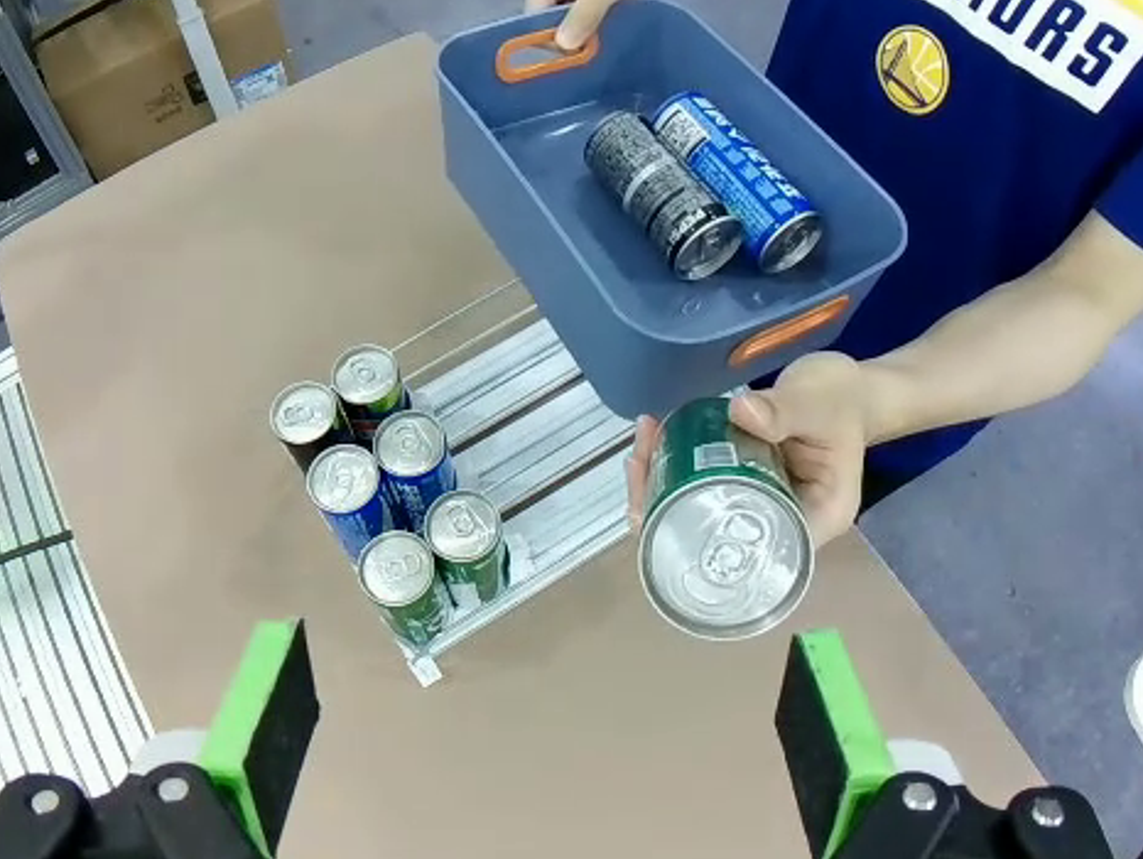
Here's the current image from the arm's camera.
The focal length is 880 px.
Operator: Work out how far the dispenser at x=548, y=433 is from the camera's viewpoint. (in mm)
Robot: The camera is 767 mm from the dispenser at x=548, y=433.
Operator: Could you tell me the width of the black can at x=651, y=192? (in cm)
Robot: Just about 4.6 cm.
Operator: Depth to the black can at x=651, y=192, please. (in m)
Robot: That's 0.528 m.
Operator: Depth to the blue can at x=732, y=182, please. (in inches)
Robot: It's about 20.9 in away.
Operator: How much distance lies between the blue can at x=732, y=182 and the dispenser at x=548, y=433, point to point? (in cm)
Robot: The distance is about 30.9 cm.
